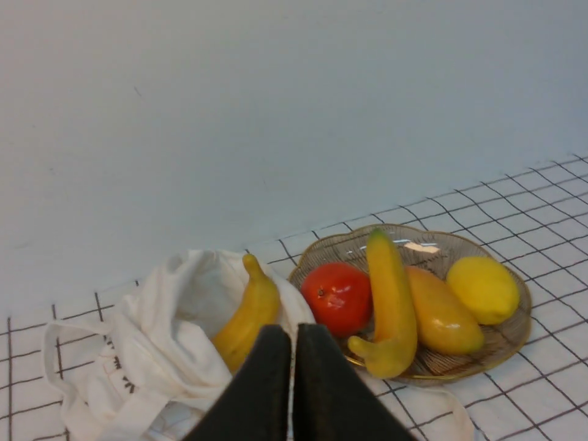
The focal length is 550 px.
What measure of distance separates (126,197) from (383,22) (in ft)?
1.137

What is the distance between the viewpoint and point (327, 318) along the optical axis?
0.521 meters

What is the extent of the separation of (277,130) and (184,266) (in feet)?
0.745

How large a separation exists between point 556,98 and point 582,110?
7.6 centimetres

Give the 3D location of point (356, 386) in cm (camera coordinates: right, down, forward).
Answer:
(1.0, 2.6, 8.8)

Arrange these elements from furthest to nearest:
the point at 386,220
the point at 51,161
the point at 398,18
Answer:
the point at 386,220 → the point at 398,18 → the point at 51,161

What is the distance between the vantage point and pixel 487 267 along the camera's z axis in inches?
22.58

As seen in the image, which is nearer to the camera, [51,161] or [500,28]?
[51,161]

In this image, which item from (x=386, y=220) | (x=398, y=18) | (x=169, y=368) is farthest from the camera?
(x=386, y=220)

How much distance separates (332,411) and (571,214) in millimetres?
801

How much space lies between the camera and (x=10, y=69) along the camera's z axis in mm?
473

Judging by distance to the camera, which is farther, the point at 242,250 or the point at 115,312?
the point at 242,250

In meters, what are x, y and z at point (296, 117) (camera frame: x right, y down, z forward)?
(0.002, -0.120, 0.642)

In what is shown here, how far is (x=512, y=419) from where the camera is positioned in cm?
48.9

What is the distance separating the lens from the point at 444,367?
1.731 ft

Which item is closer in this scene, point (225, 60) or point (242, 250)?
point (225, 60)

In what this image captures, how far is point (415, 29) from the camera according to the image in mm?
659

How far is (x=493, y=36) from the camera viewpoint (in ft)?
2.367

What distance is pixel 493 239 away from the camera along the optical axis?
0.730 metres

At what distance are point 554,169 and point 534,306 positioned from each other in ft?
1.180

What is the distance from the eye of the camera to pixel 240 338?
487mm

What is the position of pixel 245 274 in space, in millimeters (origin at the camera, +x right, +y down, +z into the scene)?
(-48, 54, 544)

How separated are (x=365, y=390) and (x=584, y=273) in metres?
0.674
